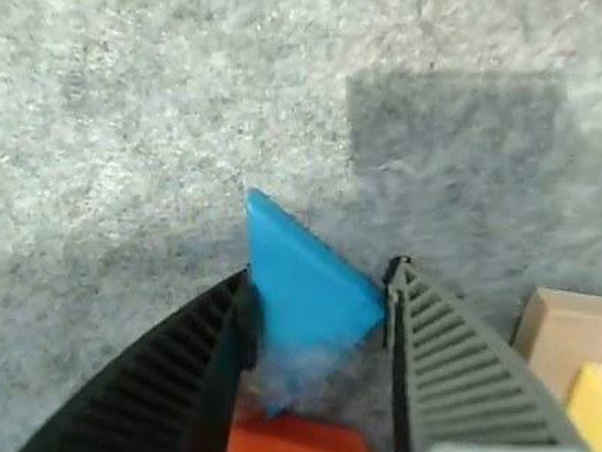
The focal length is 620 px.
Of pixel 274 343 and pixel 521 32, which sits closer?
pixel 521 32

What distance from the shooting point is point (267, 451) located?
0.411ft

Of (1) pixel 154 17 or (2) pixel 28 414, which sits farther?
(2) pixel 28 414

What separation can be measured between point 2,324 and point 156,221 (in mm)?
39

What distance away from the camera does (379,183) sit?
0.362ft

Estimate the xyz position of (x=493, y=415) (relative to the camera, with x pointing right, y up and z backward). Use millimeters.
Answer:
(26, -26, -86)

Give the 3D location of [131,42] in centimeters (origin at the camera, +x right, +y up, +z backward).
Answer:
(-2.8, 3.0, -10.1)

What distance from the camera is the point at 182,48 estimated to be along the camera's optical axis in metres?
0.101

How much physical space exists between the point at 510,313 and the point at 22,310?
0.094 m

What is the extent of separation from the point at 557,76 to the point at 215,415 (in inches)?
3.10

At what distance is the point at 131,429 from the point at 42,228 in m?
0.045

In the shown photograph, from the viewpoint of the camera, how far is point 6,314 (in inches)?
4.80

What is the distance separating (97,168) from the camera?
0.109m

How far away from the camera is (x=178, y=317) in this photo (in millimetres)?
108

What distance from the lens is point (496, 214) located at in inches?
4.42

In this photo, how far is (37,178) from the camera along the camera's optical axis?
0.362ft

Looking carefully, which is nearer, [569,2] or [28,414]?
[569,2]
